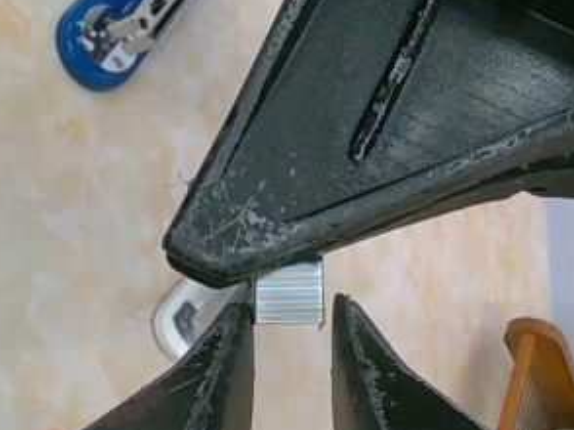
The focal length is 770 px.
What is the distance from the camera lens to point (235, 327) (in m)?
0.127

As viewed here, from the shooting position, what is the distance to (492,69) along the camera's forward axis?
0.465ft

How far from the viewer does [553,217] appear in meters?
0.702

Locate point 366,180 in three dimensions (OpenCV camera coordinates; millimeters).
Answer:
(14, -6, 135)

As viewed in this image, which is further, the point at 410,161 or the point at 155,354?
the point at 155,354

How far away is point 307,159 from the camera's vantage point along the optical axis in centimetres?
13.5

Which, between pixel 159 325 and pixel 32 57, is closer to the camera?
pixel 32 57

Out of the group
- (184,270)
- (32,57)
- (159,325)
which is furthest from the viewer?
(159,325)

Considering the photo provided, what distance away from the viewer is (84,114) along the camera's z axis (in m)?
0.322

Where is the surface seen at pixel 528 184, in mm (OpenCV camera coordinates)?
(52, -7, 162)

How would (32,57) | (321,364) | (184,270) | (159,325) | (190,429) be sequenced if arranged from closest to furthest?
(190,429) → (184,270) → (32,57) → (159,325) → (321,364)

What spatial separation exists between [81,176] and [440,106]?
0.691 ft

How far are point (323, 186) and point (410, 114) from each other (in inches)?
0.84

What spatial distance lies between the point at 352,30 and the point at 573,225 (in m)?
0.608

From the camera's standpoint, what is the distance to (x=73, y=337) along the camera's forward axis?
306 mm

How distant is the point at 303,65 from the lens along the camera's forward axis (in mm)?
139

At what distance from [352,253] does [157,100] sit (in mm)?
159

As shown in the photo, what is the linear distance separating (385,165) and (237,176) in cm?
2.6

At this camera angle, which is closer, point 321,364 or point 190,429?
point 190,429

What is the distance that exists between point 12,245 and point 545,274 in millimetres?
509

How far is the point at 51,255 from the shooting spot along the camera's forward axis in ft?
0.995

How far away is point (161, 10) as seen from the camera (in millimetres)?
323

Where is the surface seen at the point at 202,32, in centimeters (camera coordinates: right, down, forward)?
(-4.2, -9.0, 37.9)
